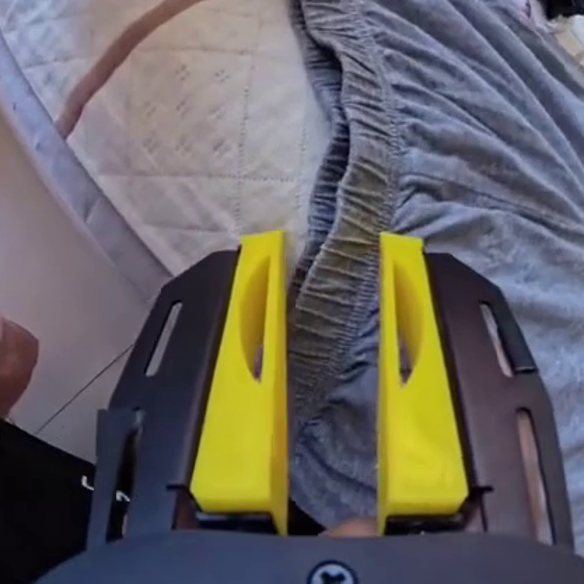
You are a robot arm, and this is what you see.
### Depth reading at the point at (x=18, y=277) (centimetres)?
77.3

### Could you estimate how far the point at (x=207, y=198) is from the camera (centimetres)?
22.3

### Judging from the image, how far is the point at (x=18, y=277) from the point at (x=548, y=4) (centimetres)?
111.2

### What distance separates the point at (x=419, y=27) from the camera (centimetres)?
24.6

